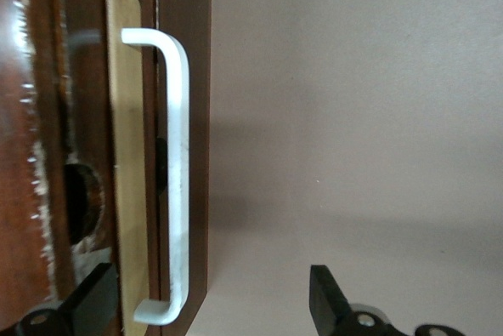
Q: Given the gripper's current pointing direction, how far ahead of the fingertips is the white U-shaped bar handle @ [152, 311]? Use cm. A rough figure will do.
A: 3
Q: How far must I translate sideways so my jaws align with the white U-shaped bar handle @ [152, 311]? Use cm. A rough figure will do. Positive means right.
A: -4
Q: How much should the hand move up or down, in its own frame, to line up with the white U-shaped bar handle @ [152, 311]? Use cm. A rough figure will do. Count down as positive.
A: 3
